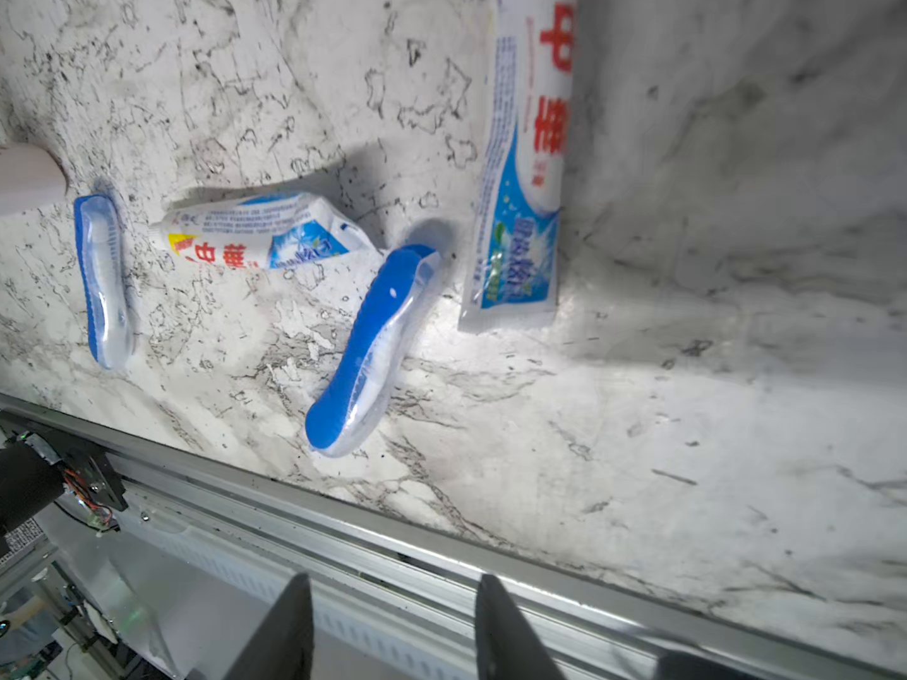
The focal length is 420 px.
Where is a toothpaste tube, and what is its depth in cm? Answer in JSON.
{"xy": [510, 281], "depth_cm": 11.1}
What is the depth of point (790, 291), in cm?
9.8
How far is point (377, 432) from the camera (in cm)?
18.8
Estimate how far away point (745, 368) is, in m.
0.11
